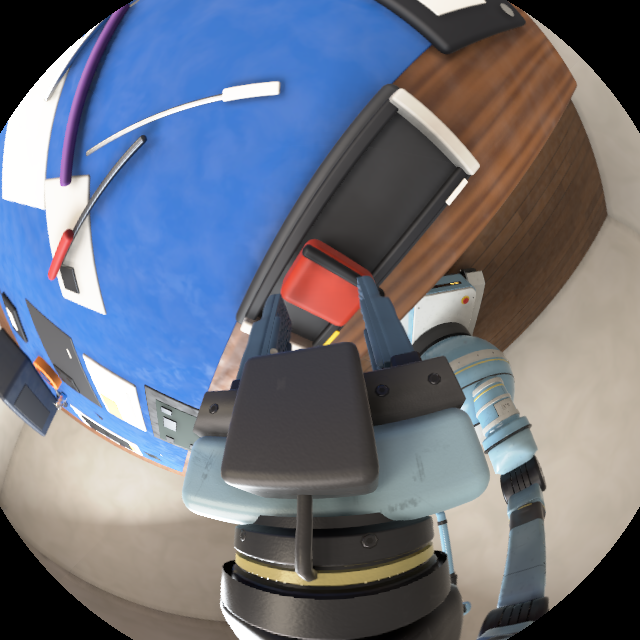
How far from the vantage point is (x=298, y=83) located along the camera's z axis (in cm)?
10.9

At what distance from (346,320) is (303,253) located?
71mm

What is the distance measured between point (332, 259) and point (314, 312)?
5.0 cm

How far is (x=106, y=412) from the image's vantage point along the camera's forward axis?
51.2cm

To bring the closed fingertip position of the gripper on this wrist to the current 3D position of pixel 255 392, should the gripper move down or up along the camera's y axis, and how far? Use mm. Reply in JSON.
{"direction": "down", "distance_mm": 30}

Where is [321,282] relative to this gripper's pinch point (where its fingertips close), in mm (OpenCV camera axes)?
(-1, -14, 4)

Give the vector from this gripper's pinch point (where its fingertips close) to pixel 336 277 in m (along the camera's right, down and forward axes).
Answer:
(0.010, -0.018, 0.002)

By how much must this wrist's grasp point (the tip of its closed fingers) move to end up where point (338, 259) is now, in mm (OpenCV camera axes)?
(12, -30, -1)

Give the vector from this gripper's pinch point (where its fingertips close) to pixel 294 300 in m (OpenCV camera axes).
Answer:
(-0.021, -0.002, 0.013)

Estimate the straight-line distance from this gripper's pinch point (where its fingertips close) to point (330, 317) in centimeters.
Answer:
2.7

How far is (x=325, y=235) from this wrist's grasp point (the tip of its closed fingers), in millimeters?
61

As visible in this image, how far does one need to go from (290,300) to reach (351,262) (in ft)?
0.183

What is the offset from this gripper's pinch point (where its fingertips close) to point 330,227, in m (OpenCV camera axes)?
(0.007, -0.063, 0.015)

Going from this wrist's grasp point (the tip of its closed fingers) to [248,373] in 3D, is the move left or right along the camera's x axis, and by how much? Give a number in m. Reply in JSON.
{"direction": "left", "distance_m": 0.020}

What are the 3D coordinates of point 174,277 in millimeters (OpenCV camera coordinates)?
(-169, -49, 218)

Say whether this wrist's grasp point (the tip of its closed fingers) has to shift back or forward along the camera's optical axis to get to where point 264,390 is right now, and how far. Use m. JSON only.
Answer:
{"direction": "back", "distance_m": 0.109}

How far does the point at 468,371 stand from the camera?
0.668m

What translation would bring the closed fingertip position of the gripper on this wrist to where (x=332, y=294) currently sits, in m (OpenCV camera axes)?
(0.008, -0.006, 0.010)

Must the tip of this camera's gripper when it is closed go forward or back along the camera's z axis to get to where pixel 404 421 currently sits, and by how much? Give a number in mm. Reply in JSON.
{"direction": "back", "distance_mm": 101}

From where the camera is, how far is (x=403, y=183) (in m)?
0.148
